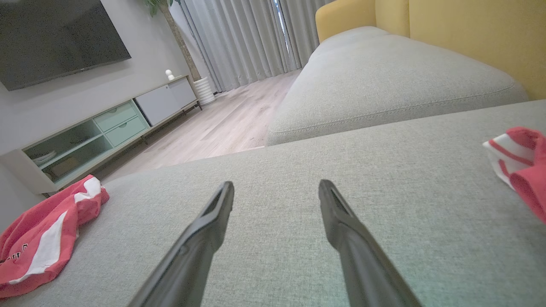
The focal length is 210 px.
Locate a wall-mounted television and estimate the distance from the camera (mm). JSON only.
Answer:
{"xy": [55, 39], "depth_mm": 1684}

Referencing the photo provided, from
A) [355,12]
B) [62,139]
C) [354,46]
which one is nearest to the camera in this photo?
[354,46]

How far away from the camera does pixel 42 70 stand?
1606 millimetres

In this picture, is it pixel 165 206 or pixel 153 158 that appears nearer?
pixel 165 206

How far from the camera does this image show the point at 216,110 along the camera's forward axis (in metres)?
2.660

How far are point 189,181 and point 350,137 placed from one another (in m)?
0.257

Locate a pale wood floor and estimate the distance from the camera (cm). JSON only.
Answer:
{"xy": [222, 124], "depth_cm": 200.6}

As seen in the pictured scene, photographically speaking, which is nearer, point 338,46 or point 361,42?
point 361,42

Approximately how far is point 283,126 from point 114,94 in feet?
8.299

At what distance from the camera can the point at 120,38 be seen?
87.58 inches

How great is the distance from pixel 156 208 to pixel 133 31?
3180 mm

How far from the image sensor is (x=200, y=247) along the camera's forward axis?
73mm

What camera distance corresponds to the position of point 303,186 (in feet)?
0.727

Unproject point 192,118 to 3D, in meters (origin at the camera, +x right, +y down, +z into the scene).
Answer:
(-1.059, -0.675, 2.733)

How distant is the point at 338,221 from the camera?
0.266 feet

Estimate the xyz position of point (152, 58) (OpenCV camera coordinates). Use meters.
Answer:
(-1.573, -1.458, 2.677)

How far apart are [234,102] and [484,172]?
9.156 ft

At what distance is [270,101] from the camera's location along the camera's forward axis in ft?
7.106

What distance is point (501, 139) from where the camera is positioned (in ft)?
0.477
